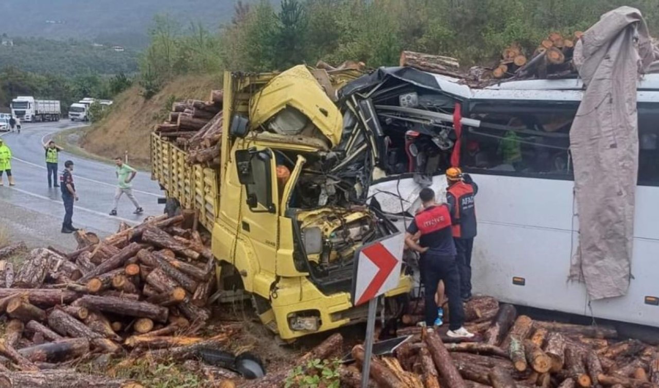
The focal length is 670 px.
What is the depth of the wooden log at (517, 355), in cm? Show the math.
Endpoints: (514, 335), (520, 371)
Actual size ≈ 32.4 cm
Size in the image = √((520 − 514)² + (371 − 335)²) = 36 px
Depth = focal length × actual size / size in the image = 670 × 32.4 / 36 = 603.0 cm
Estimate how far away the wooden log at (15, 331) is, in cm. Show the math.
Endpoints: (17, 319), (10, 346)
Actual size ≈ 31.2 cm
Size in the image = √((17 − 10)² + (346 − 319)²) = 28 px
Depth = focal length × actual size / size in the image = 670 × 31.2 / 28 = 746.6 cm
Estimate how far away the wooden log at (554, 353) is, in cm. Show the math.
Endpoints: (557, 332), (553, 371)
Actual size ≈ 36.2 cm
Size in the image = √((557 − 553)² + (371 − 332)²) = 39 px
Depth = focal length × actual size / size in the image = 670 × 36.2 / 39 = 621.9 cm
